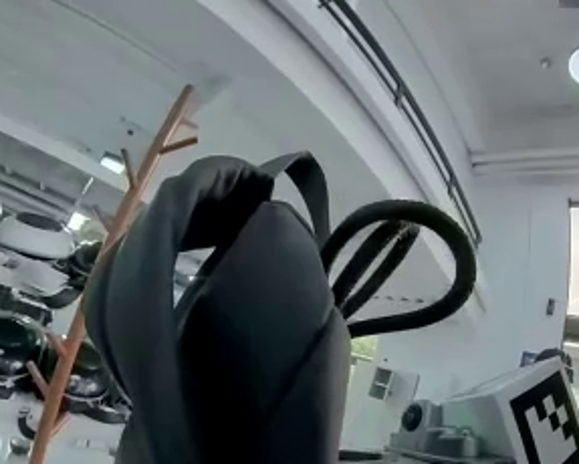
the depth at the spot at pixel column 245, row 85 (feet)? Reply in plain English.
From where the picture was taken, the spot at pixel column 245, row 85 is about 5.8 ft away.
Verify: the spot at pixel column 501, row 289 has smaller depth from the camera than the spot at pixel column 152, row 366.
no
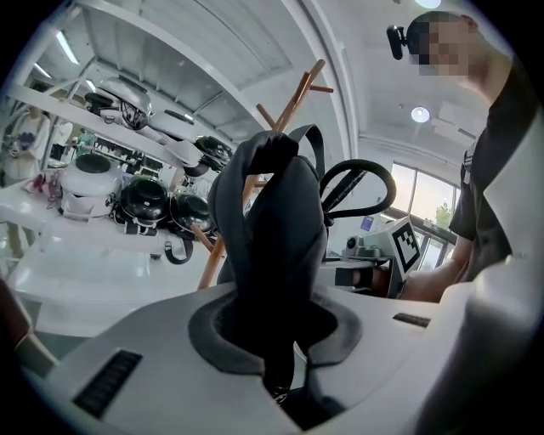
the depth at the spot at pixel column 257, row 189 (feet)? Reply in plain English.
From where the picture was taken, the spot at pixel column 257, row 189 is about 1.1 ft away.
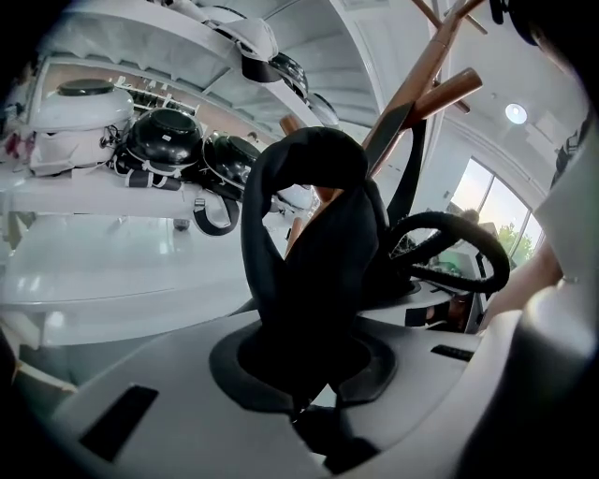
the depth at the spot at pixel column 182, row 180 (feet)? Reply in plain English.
From where the picture was taken, the spot at pixel column 182, row 180 is about 1.3 ft away.
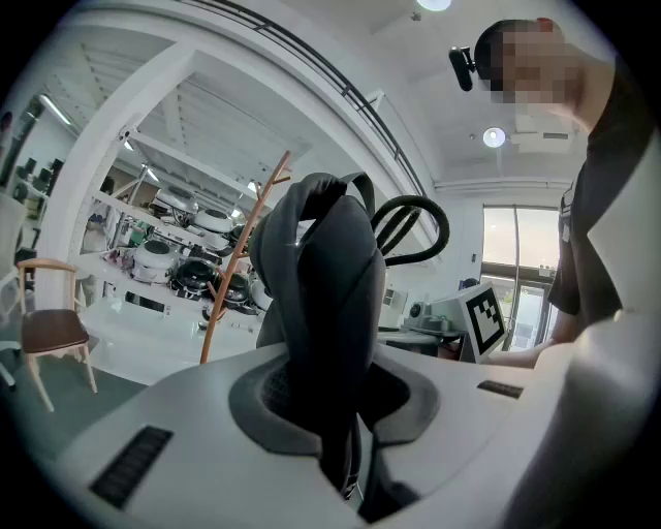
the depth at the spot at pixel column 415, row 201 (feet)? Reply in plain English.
From where the picture was taken, the spot at pixel column 415, row 201 is about 0.3 ft away.
